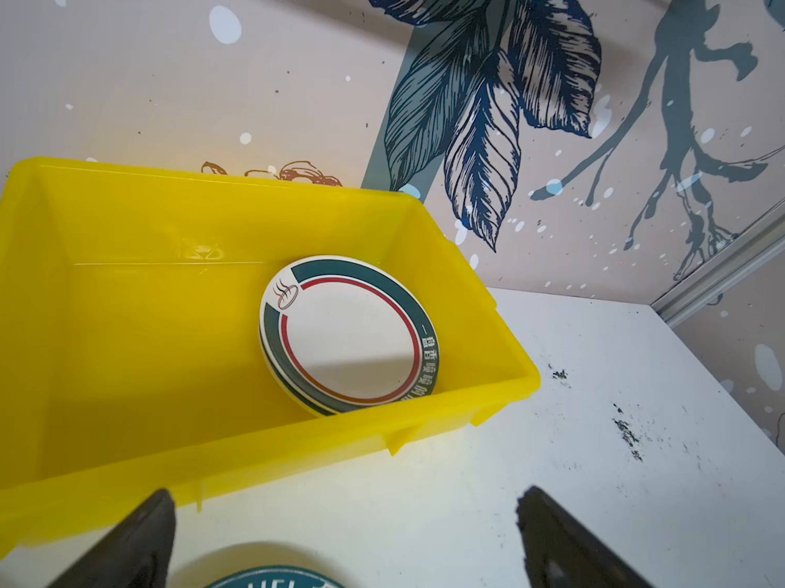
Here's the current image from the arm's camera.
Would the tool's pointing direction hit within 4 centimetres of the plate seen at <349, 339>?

No.

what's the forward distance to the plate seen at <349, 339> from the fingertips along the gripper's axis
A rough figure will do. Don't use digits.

Twenty-three centimetres.

